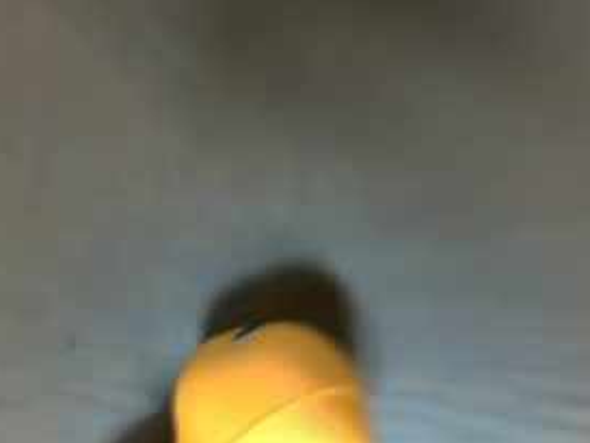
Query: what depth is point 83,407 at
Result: 26.3 centimetres
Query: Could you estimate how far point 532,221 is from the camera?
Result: 25.4 centimetres
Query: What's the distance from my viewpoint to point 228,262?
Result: 25.9 centimetres
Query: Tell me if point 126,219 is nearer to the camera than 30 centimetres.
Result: yes
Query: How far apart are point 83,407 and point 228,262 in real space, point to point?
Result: 8.2 centimetres
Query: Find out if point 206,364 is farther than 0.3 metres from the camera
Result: no
